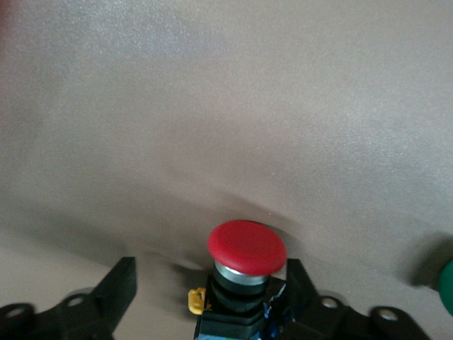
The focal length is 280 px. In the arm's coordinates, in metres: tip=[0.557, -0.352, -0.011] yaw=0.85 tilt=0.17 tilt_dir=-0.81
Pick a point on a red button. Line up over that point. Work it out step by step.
Red button: pixel (243, 246)
Going straight down, the gripper lands at: (211, 276)
Offset right in the picture ≈ 0.018 m
Offset up in the picture ≈ 0.036 m
Picture right, in the arm's axes = (cos(yaw), sin(yaw)) = (cos(0.85), sin(0.85)) = (0.660, 0.751)
Picture up, in the arm's axes = (-sin(yaw), cos(yaw)) = (-0.751, 0.660)
Move = offset right × picture right + offset up × picture up = 0.018 × (0.660, 0.751) + 0.036 × (-0.751, 0.660) = (-0.015, 0.037) m
Goal = tip + move = (0.557, -0.352) + (-0.015, 0.037) = (0.542, -0.315) m
Distance to move = √((-0.015)² + 0.037²) = 0.040 m
Lined up already (within 0.02 m)? 0.040 ≥ 0.02, so no
